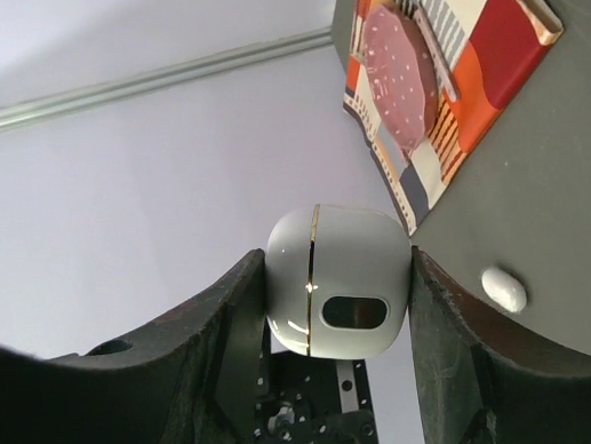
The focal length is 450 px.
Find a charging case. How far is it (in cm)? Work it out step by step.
Position in the image: (337, 261)
Edges: (332, 357), (341, 207)
Span in the image = √((341 − 332)² + (357 − 207)²) = 150 px
Physical span ≈ 4.7 cm
Depth = focal length × physical span / span in the image = 450 × 4.7 / 150 = 14.1 cm
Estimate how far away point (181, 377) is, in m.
0.062
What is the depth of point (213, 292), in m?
0.103
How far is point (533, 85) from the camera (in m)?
0.379
